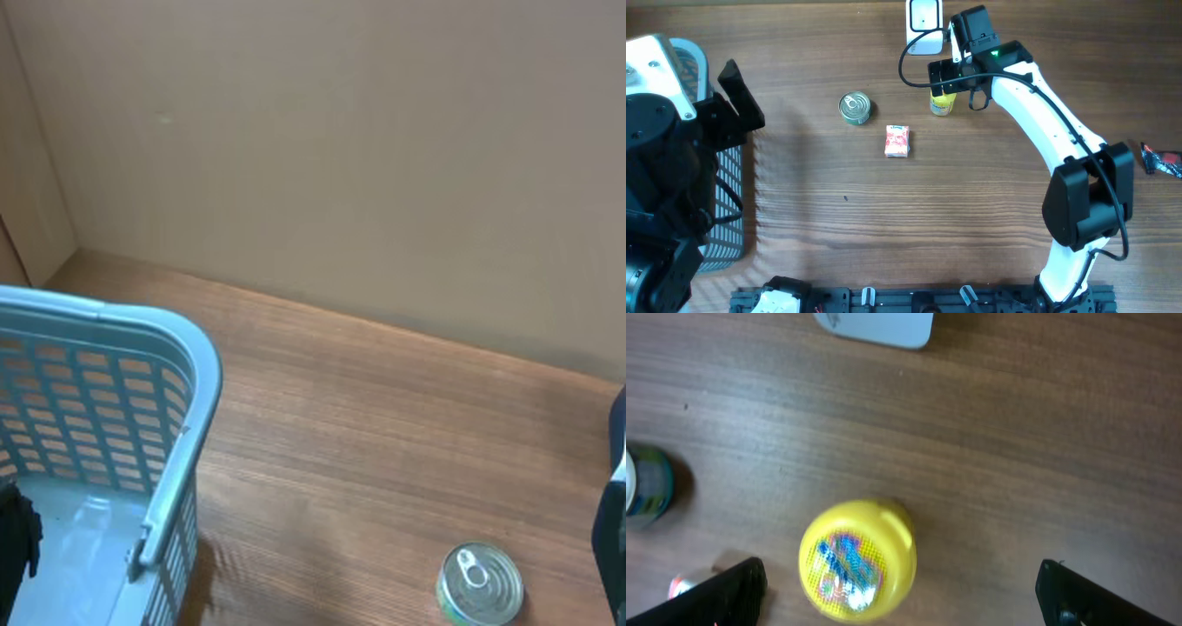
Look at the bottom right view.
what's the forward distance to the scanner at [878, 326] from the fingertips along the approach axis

15.0 cm

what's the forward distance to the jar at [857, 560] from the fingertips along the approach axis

2.5 cm

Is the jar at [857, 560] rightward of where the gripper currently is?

nope

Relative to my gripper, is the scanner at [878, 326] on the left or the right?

left

